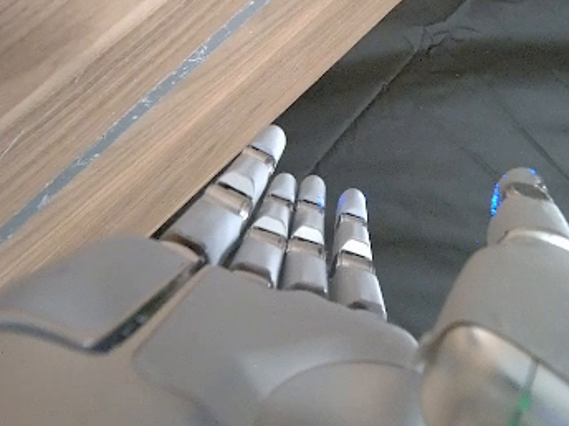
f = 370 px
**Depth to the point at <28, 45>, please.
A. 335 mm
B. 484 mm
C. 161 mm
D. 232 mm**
D

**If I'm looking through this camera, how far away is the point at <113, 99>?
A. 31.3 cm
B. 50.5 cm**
A

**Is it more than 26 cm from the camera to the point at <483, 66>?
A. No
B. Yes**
B

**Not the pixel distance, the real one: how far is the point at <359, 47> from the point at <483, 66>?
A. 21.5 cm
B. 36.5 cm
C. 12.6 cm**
A

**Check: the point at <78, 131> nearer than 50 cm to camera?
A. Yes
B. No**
A

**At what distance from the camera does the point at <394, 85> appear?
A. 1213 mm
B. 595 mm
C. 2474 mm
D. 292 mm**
B

